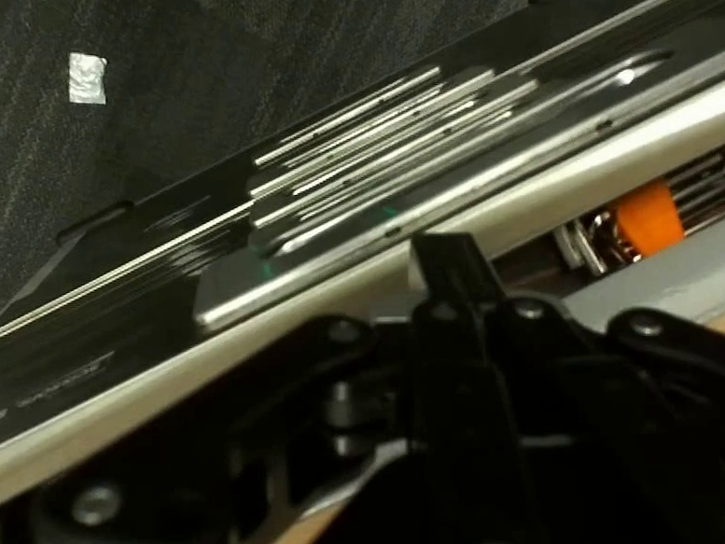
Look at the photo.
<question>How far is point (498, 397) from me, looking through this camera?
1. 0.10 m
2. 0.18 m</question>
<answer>1</answer>
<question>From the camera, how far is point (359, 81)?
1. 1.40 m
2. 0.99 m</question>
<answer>2</answer>
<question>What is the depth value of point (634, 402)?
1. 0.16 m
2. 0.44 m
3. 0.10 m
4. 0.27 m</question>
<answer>3</answer>
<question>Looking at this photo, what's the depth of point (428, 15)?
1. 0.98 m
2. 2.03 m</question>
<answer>1</answer>
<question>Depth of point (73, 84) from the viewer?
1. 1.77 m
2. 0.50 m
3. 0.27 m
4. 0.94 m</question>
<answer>4</answer>
